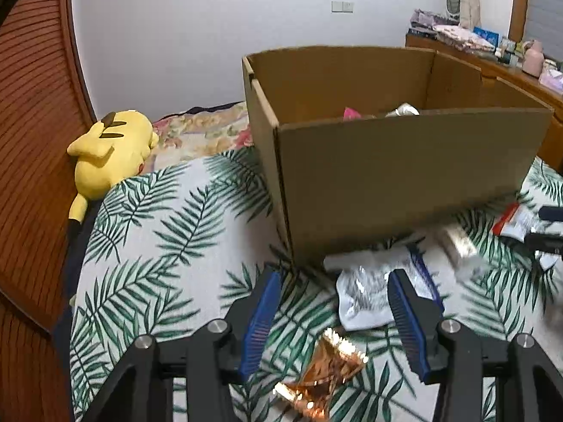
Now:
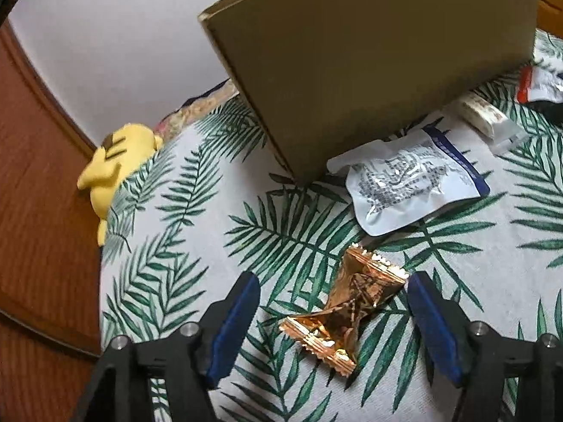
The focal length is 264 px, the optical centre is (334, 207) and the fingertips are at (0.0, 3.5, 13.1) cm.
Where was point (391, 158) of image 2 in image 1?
[375, 270]
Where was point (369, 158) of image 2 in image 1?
[358, 265]
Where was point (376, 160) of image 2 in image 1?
[363, 268]
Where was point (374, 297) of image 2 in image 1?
[343, 376]
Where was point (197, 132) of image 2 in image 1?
[206, 169]
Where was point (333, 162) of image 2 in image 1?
[329, 260]
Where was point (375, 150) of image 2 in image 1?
[364, 259]
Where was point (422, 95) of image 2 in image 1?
[412, 216]
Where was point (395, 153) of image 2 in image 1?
[379, 265]
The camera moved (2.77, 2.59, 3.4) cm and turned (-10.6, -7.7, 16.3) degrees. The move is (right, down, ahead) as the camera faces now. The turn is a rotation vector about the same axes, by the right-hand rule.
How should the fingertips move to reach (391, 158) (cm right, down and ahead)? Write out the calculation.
Same point in image 1: (375, 270)
Lens distortion: too large to triangulate
Estimated depth ≈ 14.3 cm
Right of the camera = (x − centre x) × depth ÷ focal length = (391 − 334) × 14.3 ÷ 264 = 3.1 cm
Down from the camera = (y − centre y) × depth ÷ focal length = (158 − 207) × 14.3 ÷ 264 = -2.7 cm
Offset = (right, down, depth) − fingertips = (3.1, -2.7, 14.3) − (0.0, 3.5, 13.1) = (3.1, -6.2, 1.2) cm
Is that point where the fingertips would close? no
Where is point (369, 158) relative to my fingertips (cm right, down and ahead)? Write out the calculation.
Same point in image 1: (358, 265)
Lens distortion: small
Without the rotation = (358, 265) rotated by (10.6, 7.7, -16.3) degrees = (402, 203)
Disparity in y = 203 − 158 = 45 px
Pixels from centre = 203 − 207 = -4 px
Depth = (focal length × move down − pixels from centre × move ahead) ÷ disparity = (264 × 2.59 − (-4) × 3.4) ÷ 45 = (683.76 − (-13.6)) ÷ 45 = 697.36 ÷ 45 = 15.5 cm
Right of the camera = (x − centre x) × depth ÷ focal length = (369 − 334) × 15.5 ÷ 264 = 2.1 cm
Down from the camera = (y − centre y) × depth ÷ focal length = (158 − 207) × 15.5 ÷ 264 = -2.9 cm
Offset = (right, down, depth) − fingertips = (2.1, -2.9, 15.5) − (0.0, 3.5, 13.1) = (2.1, -6.4, 2.4) cm
Is that point where the fingertips would close? no
